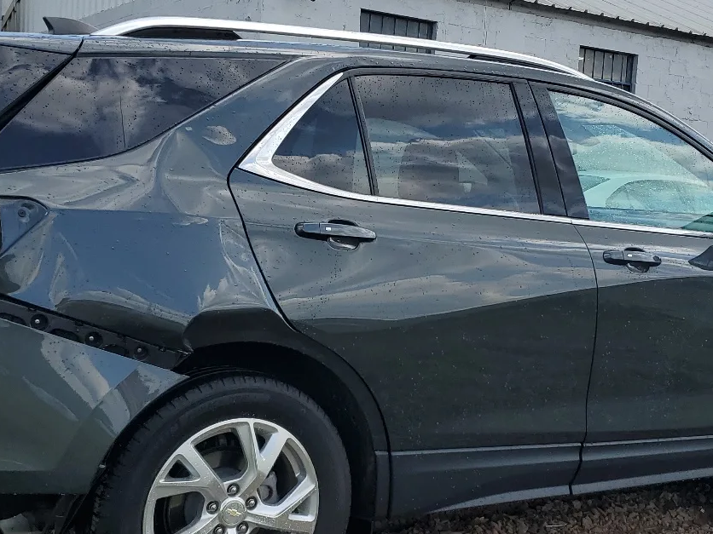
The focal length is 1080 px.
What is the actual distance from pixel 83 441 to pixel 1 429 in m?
0.20

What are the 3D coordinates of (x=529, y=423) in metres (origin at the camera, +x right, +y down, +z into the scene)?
(0.56, 0.51, 3.51)

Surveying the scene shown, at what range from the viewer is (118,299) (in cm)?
282

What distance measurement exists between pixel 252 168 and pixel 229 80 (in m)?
0.28

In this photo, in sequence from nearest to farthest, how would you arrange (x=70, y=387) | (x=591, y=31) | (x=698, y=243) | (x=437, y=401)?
1. (x=70, y=387)
2. (x=437, y=401)
3. (x=698, y=243)
4. (x=591, y=31)

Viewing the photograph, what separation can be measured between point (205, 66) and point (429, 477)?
1.42 m

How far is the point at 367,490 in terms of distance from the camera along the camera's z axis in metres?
3.29

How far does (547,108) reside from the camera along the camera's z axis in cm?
376

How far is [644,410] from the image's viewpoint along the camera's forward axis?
3772 millimetres

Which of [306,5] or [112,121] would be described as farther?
[306,5]

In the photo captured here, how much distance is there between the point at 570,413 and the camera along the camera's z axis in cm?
360

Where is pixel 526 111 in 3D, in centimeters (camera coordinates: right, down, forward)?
(58, -53, 372)

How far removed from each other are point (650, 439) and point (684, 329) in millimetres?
410

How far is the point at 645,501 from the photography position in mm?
4600

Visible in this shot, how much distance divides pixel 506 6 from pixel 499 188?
12191 mm

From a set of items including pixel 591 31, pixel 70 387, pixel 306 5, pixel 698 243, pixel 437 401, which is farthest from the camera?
pixel 591 31

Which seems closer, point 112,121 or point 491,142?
point 112,121

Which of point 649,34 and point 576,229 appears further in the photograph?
point 649,34

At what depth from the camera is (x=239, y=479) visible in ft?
9.74

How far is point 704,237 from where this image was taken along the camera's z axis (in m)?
4.01

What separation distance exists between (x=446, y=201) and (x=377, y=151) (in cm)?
28

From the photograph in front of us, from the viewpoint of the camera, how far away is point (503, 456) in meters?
3.48

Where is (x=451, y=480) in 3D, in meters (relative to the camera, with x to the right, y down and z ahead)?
(0.30, 0.68, 3.39)
